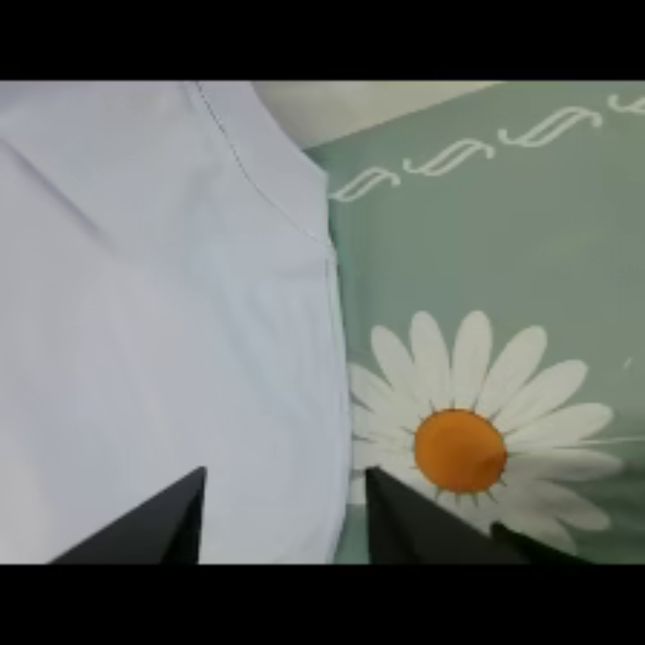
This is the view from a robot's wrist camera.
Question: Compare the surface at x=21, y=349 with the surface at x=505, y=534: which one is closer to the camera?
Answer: The surface at x=505, y=534.

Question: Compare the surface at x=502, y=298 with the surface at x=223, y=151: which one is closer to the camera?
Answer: The surface at x=502, y=298.

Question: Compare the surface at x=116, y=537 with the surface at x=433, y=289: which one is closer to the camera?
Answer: The surface at x=116, y=537.

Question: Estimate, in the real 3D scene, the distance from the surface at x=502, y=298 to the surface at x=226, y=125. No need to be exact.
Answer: 136 millimeters.

